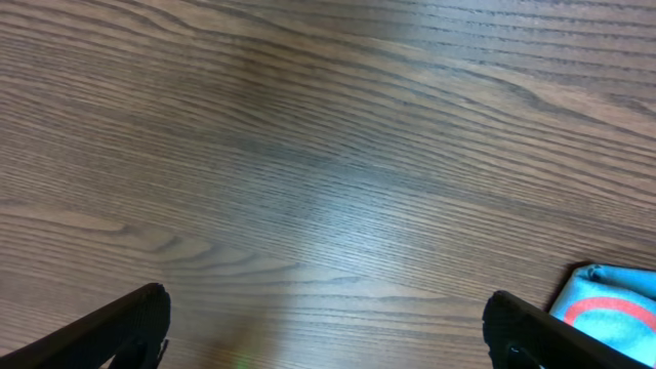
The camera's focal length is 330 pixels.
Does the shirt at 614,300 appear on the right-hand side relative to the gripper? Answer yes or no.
yes
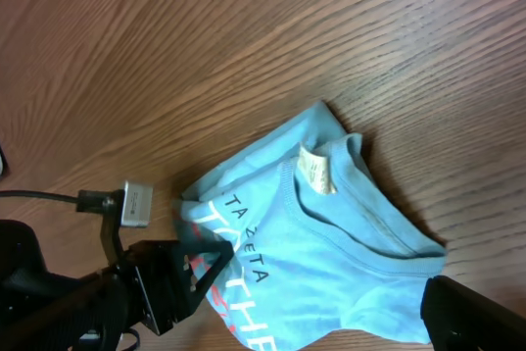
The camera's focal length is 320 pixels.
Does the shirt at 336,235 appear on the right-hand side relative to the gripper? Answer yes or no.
yes
